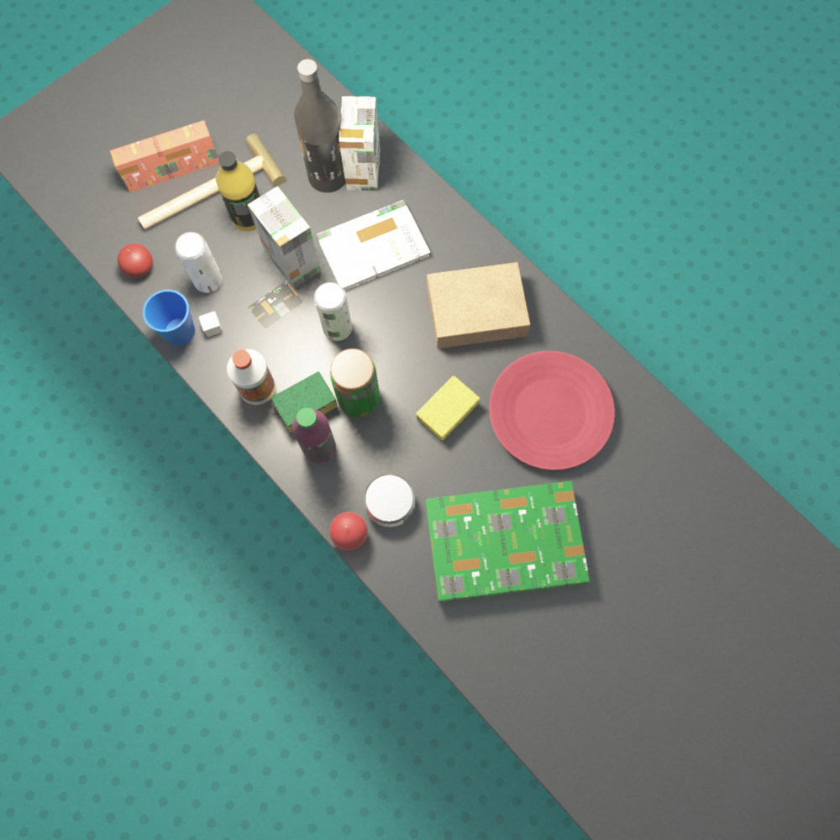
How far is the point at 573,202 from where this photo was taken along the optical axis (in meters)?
2.329

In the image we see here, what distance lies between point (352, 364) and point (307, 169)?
17.52 inches

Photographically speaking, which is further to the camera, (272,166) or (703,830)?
(272,166)

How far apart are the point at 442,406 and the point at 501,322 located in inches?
7.20

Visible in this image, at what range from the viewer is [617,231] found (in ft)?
7.550

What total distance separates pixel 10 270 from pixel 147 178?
33.71 inches

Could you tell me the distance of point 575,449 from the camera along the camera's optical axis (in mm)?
1484

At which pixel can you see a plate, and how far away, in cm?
(552,410), 151.3 cm

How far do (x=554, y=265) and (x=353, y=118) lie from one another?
89.5 cm

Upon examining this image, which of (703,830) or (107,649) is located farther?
(107,649)

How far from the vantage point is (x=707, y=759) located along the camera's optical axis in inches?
52.86

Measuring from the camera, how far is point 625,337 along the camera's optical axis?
7.247ft

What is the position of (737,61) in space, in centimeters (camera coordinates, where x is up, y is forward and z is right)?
(101.6, 246.3, 90.0)

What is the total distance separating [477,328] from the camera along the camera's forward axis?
1509 millimetres

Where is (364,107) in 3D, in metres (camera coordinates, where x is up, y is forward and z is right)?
(0.549, 1.528, -0.098)

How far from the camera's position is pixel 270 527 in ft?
6.782

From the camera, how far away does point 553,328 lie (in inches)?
61.61

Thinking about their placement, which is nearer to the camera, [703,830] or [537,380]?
[703,830]
